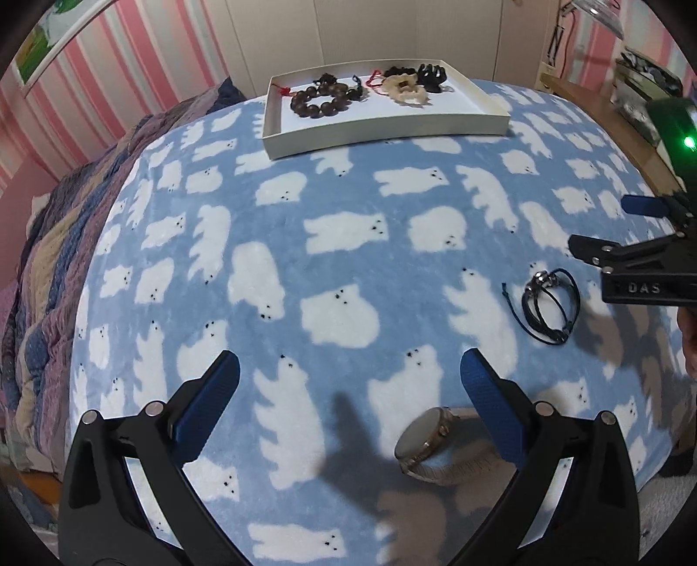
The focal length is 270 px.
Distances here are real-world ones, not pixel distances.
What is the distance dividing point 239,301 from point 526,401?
0.21 meters

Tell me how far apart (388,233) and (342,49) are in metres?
1.05

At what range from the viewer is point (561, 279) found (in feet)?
0.64

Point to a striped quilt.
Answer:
[48, 244]

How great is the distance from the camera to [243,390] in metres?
0.18

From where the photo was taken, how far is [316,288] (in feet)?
0.71

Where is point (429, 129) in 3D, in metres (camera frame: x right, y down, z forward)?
(0.101, -0.184, 0.287)

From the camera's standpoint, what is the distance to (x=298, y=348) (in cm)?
19.6

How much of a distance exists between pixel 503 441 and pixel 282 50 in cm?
122.2

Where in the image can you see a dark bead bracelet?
[320,99]

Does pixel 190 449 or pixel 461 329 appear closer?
pixel 190 449

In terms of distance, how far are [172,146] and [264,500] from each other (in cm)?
52.0

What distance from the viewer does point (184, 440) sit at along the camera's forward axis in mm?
61

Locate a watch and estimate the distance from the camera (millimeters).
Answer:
[429, 444], 127 millimeters

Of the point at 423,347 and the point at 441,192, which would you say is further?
the point at 441,192

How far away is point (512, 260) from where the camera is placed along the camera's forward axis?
212 millimetres

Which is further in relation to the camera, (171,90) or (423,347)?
(171,90)

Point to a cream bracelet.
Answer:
(407,89)

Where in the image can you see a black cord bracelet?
(550, 305)

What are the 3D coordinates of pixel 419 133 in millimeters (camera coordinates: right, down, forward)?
(88, -180, 292)

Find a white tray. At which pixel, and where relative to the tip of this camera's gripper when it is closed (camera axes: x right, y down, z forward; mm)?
(384, 126), offset (42, -212, 148)

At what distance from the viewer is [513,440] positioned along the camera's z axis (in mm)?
60

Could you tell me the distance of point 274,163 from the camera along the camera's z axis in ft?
0.97
